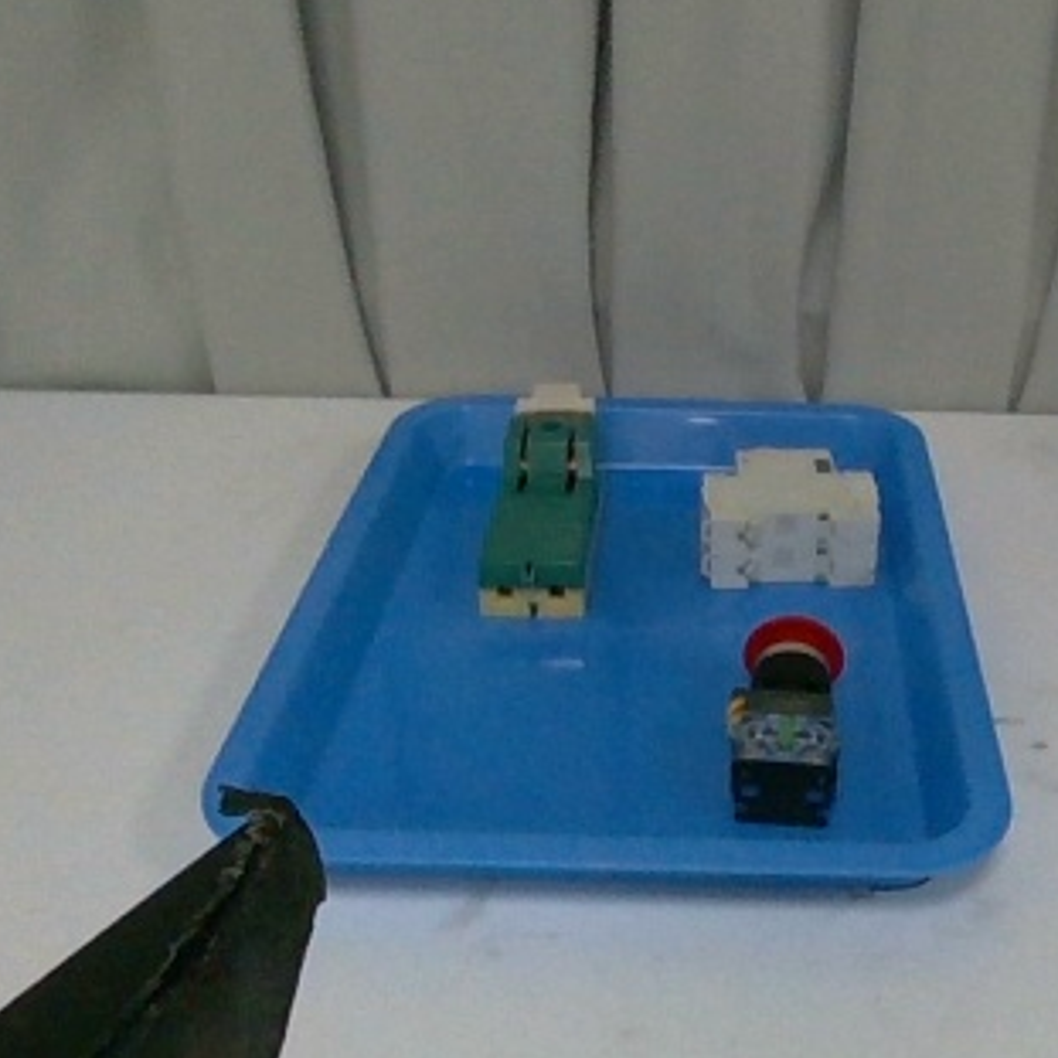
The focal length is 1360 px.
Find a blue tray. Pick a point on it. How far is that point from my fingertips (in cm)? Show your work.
Where the fingertips would meet: pixel (840, 826), depth ~ 10.2 cm
Blue tray: pixel (420, 729), depth ~ 51.4 cm
Ahead = object depth - fingertip depth = 51.4 - 10.2 = 41.2 cm
Right of the fingertips ~ -12.3 cm
Down from the fingertips ~ 5.0 cm
Straight-line distance = sqrt(ahead**2 + right**2 + down**2) = sqrt(41.2**2 + (-12.3)**2 + 5.0**2) = 43.3 cm
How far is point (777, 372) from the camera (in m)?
0.73
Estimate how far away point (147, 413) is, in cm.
73.4
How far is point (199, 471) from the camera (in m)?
0.68
